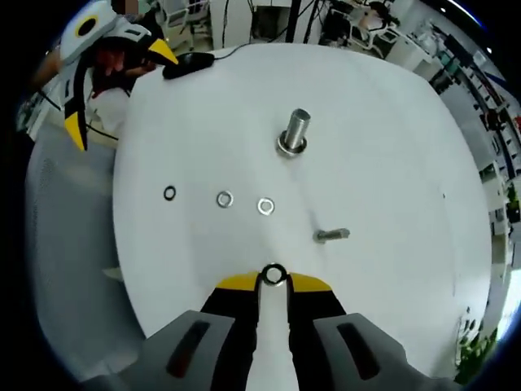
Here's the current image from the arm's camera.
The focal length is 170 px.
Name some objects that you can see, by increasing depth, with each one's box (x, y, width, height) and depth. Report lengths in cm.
- small silver bolt: [283, 108, 28, 42], 14.9 cm
- large silver bolt: [313, 228, 37, 16], 17.4 cm
- large silver bolt: [277, 108, 34, 50], 18.5 cm
- black computer mouse: [163, 52, 52, 28], 23.2 cm

